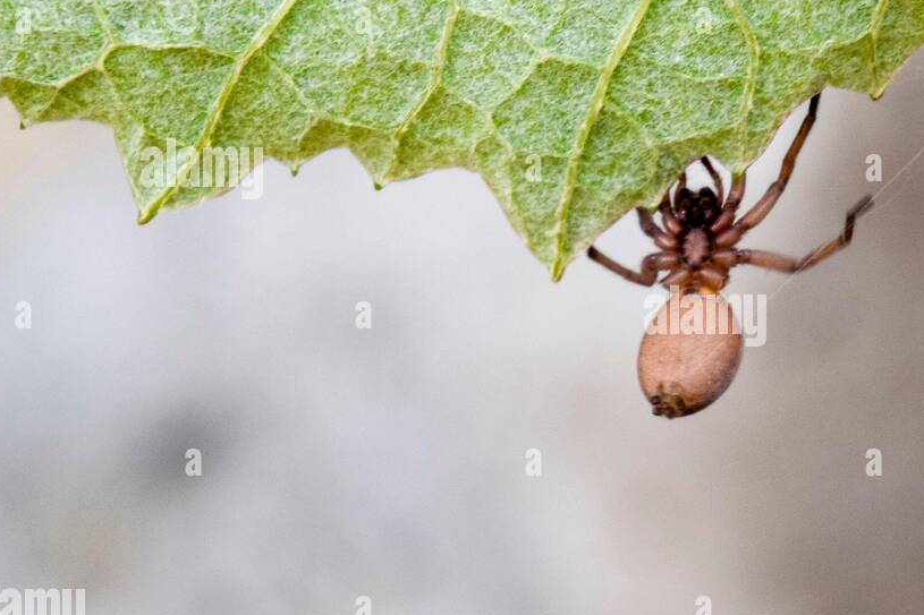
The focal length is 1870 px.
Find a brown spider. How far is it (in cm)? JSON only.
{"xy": [700, 279], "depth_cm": 8.8}
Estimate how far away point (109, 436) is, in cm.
12.7
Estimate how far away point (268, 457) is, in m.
0.125
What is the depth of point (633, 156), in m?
0.056
